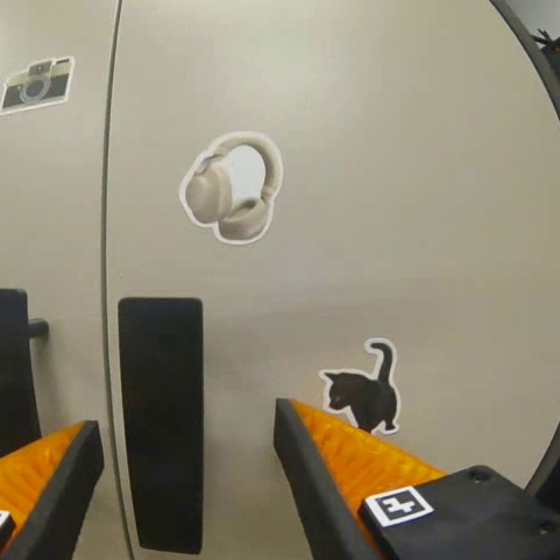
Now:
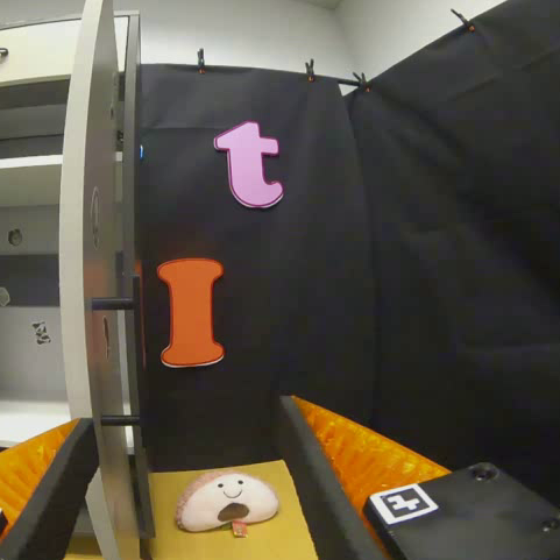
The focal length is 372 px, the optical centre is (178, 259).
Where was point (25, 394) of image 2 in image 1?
hidden
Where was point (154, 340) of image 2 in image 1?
hidden
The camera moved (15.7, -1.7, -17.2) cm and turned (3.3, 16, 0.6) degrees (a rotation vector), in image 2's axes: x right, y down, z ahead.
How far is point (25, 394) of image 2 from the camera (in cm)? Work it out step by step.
In image 1: hidden, so can't triangulate
Depth ~ 29.3 cm
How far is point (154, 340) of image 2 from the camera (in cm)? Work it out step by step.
In image 1: hidden, so can't triangulate
Depth ~ 37.5 cm
